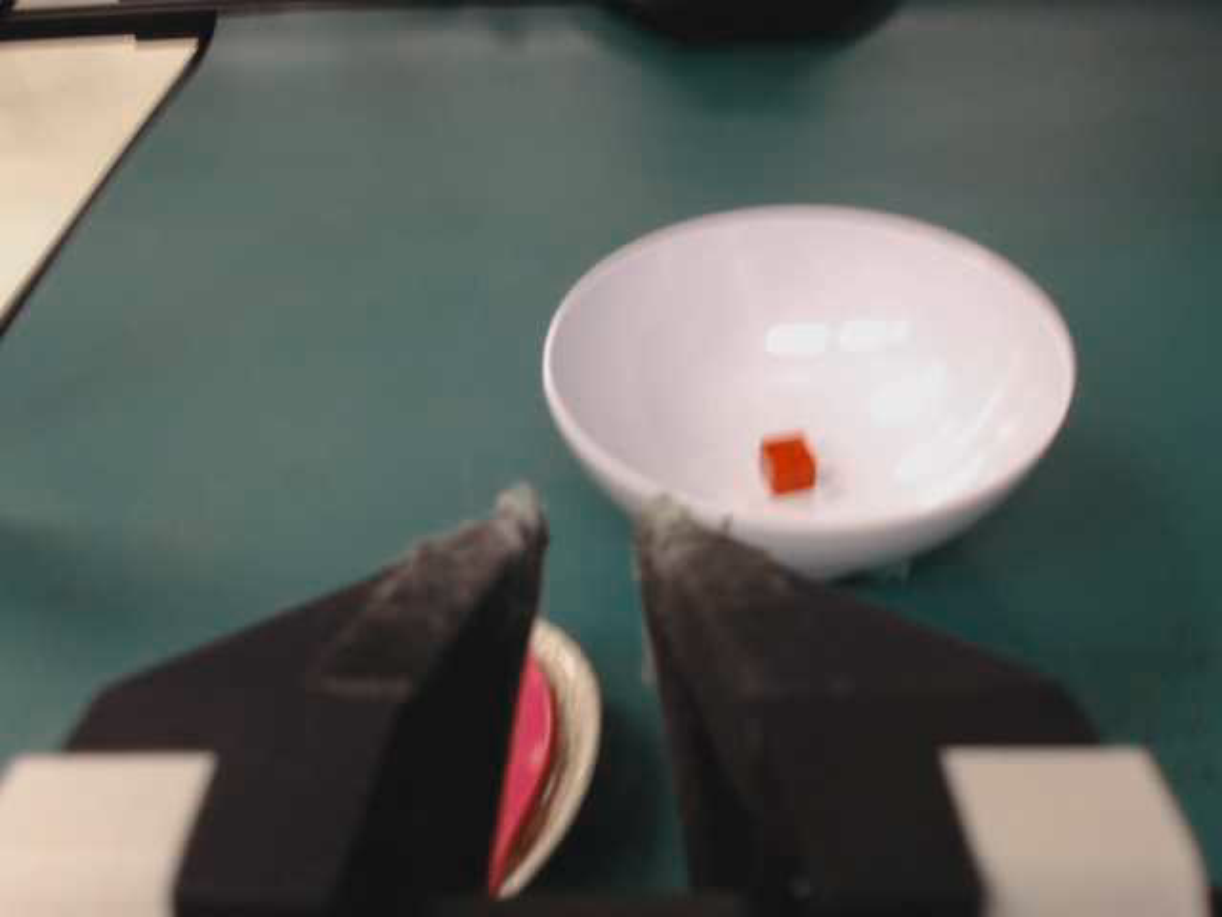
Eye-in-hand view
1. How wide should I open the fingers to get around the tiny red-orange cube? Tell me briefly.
Best guess: 0.6 in.
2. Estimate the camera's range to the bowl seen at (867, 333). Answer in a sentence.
It's roughly 17.1 in from the lens.
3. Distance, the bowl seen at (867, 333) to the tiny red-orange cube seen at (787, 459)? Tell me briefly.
Close to 2.5 in.
